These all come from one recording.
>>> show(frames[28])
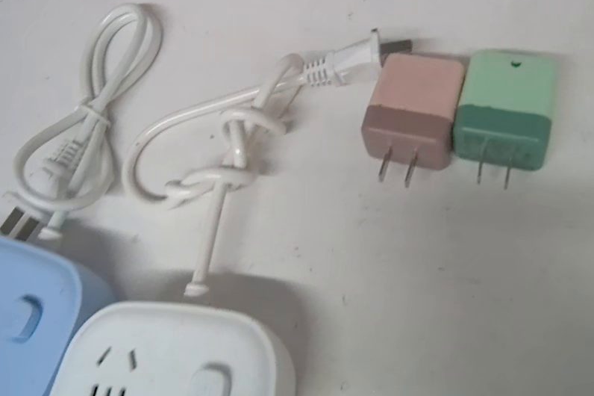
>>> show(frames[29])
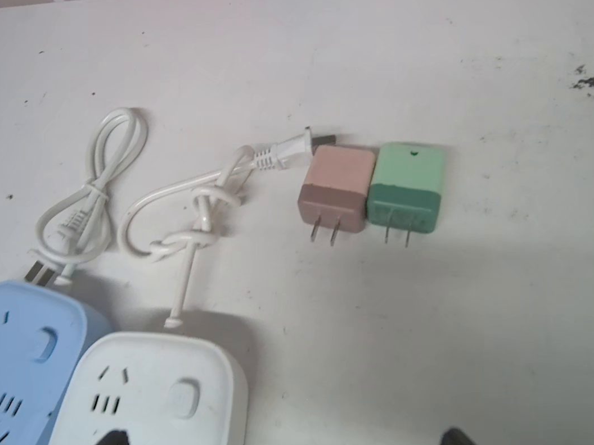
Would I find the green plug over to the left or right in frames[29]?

right

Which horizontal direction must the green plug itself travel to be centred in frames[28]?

left

